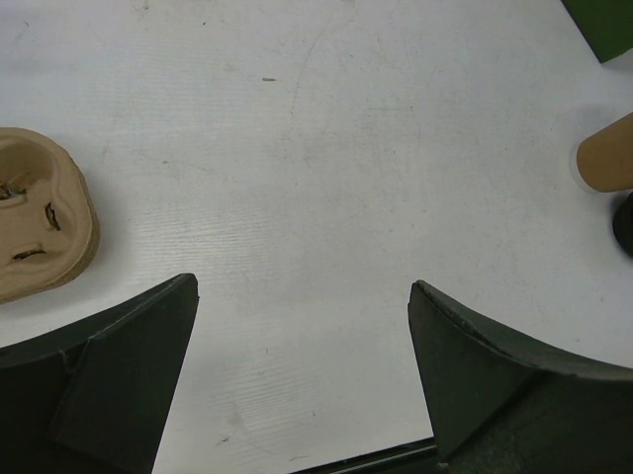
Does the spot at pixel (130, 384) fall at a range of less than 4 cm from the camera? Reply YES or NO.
NO

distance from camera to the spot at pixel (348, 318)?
I'd estimate 0.347 m.

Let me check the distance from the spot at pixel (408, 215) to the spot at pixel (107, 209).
Best guess: 0.267 m.

